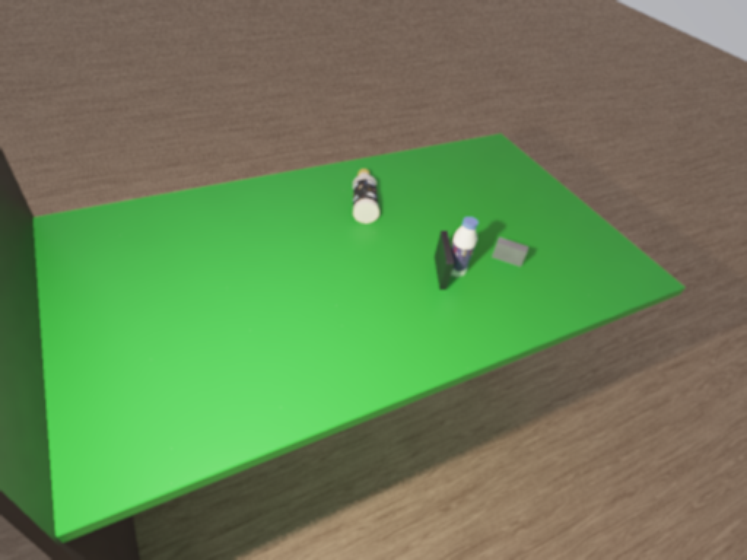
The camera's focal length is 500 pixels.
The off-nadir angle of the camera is 45 degrees.
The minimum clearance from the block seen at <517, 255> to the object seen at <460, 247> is 8.4 cm.
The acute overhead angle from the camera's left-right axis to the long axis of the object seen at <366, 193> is 87 degrees.
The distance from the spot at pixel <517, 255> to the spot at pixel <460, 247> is 17.5 cm.
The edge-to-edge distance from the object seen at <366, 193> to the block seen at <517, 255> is 29.4 cm.
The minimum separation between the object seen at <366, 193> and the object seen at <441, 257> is 17.3 cm.
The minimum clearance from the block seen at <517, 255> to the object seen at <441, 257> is 12.9 cm.
